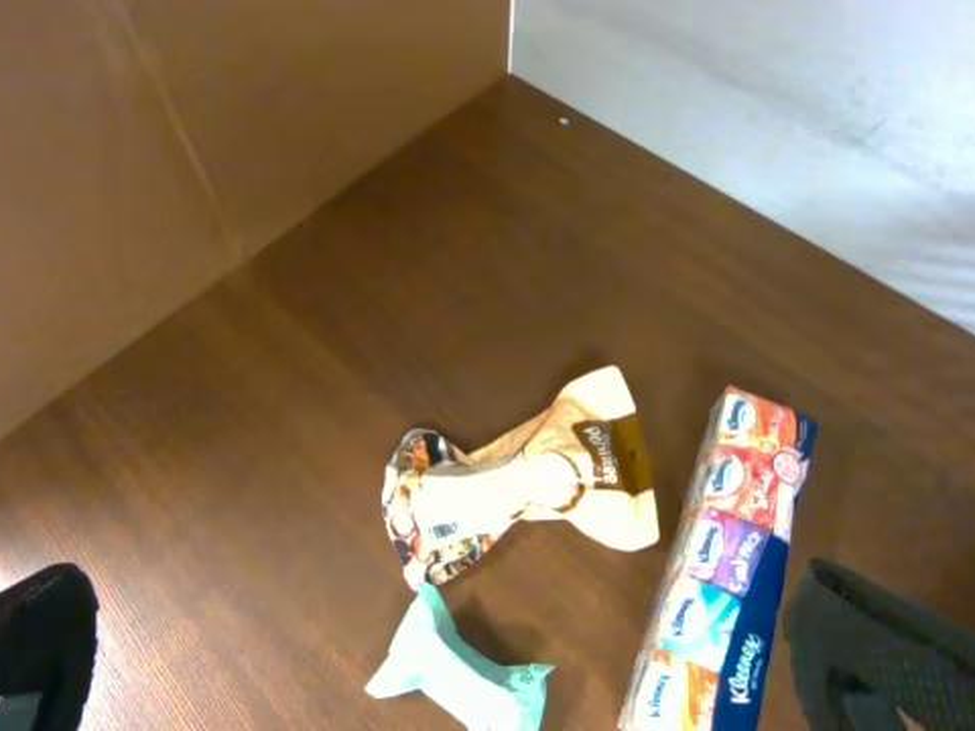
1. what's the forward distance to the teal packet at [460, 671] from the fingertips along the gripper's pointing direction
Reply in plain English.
Depth-wise, along the approach, the teal packet at [460, 671] lies in front of the fingers by 232 mm.
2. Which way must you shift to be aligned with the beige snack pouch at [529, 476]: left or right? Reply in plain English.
Horizontally, the beige snack pouch at [529, 476] is offset from the gripper to the right.
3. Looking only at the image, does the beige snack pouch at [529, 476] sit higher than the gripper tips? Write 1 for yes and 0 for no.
1.
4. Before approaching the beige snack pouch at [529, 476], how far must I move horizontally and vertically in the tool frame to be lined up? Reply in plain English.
To line the gripper up with the beige snack pouch at [529, 476] in its own frame, it should move 48 mm to the right and 232 mm down.
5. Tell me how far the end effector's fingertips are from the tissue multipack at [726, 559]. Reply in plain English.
The gap from the gripper tips to the tissue multipack at [726, 559] is around 423 mm.
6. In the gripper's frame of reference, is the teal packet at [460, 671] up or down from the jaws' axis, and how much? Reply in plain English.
The up/down offset of the teal packet at [460, 671] from the tool axis, in the tool frame, is 300 mm down.
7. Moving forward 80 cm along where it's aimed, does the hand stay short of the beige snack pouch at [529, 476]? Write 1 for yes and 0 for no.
0
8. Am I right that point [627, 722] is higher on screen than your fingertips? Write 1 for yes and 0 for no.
0.
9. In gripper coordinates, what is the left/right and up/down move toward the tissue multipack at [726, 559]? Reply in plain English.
In the end effector's frame, pointing the fingers straight at the tissue multipack at [726, 559] calls for a shift of 182 mm to the right and 253 mm down.
